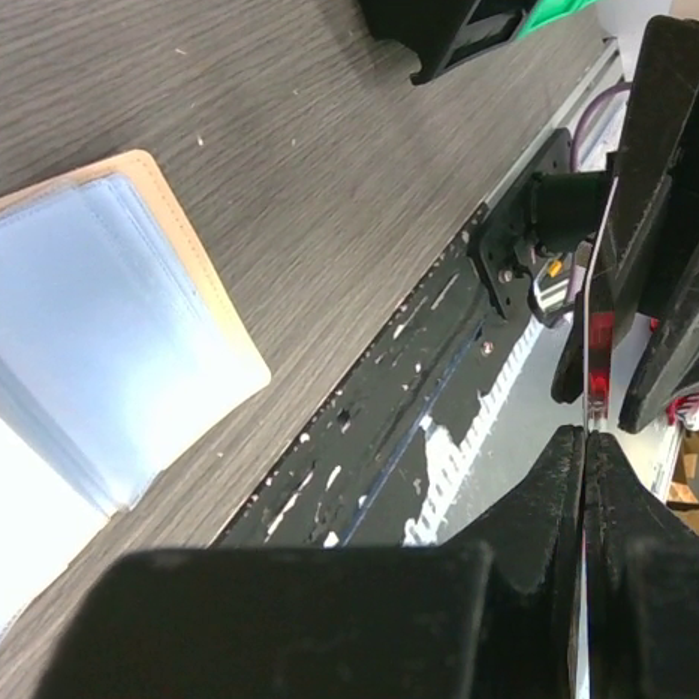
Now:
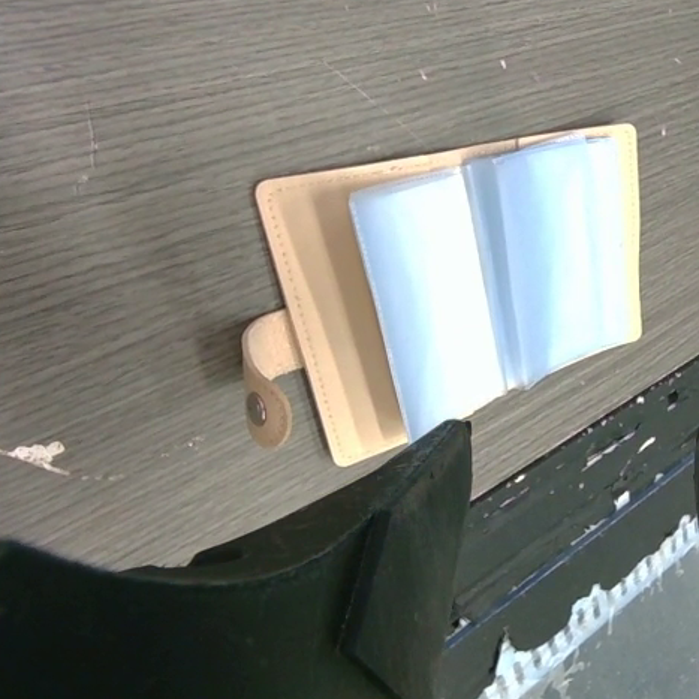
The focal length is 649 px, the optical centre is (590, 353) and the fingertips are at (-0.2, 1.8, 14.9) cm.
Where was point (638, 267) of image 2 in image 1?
[233, 306]
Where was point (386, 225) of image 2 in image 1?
out of view
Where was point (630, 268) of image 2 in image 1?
[222, 314]
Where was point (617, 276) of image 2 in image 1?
[207, 329]
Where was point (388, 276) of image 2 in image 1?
out of view
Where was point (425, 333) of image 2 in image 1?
out of view
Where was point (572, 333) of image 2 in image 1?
[162, 421]
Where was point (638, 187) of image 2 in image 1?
[188, 220]
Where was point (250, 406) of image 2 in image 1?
out of view
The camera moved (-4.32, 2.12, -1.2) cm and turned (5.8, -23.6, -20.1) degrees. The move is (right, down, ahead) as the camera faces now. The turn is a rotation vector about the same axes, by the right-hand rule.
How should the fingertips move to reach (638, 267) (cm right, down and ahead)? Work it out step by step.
Same point in image 1: (233, 306)
Lens distortion: small
Corrected for the turn = (233, 306) rotated by (-5.8, 23.6, 20.1) degrees = (549, 311)
Disparity in x = 549 - 638 = -89 px
Pixels from centre = 549 - 590 = -41 px
Depth = (focal length · move right - pixels from centre · move ahead) / disparity = (649 · (-4.32) - (-41) · (-1.2)) / (-89) = (-2803.68 - 49.2) / (-89) = -2852.88 / (-89) = 32.1 cm
Right of the camera = (x - centre x) · depth / focal length = (638 - 590) · 32.1 / 649 = 2.4 cm
Down from the camera = (y - centre y) · depth / focal length = (267 - 353) · 32.1 / 649 = -4.3 cm
From the fingertips = (right, down, depth) - fingertips = (2.4, -4.3, 32.1) - (-0.2, 1.8, 14.9) = (2.6, -6.1, 17.2) cm
Is that point where the fingertips would close? no
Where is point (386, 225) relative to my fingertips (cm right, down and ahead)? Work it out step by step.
Same point in image 1: out of view, so can't triangulate
Depth by eye ≈ 21.3 cm
Right of the camera = (x - centre x) · depth / focal length = (386 - 590) · 21.3 / 649 = -6.7 cm
Down from the camera = (y - centre y) · depth / focal length = (225 - 353) · 21.3 / 649 = -4.2 cm
From the fingertips = (right, down, depth) - fingertips = (-6.7, -4.2, 21.3) - (-0.2, 1.8, 14.9) = (-6.5, -6.0, 6.4) cm
Is that point where the fingertips would close? no
